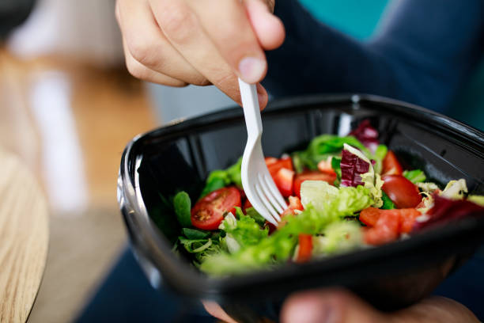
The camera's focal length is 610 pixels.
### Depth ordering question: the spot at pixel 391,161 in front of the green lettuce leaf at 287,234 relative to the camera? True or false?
False.

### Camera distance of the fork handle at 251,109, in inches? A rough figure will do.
Estimated at 14 in.

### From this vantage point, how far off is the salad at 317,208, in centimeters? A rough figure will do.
Approximately 35 cm.

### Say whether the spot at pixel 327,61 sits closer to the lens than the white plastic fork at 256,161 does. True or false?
False.

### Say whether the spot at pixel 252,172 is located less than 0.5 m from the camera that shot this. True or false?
True.

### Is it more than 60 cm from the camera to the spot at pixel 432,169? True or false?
False.

